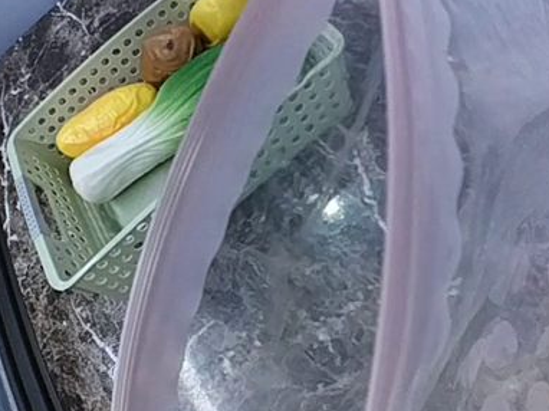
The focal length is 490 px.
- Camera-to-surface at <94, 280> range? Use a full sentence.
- The photo places the surface at <94, 280> at a depth of 37.0 cm.
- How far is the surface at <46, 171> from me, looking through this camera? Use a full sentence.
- The camera is separated from the surface at <46, 171> by 48.0 cm.
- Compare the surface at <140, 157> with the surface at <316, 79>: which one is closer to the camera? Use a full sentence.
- Comparing the surface at <140, 157> with the surface at <316, 79>, the nearer to the camera is the surface at <316, 79>.
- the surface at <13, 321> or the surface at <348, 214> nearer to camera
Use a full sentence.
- Of the surface at <13, 321> and the surface at <348, 214>, the lower depth value goes to the surface at <348, 214>.
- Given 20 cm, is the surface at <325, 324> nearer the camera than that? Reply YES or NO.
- NO
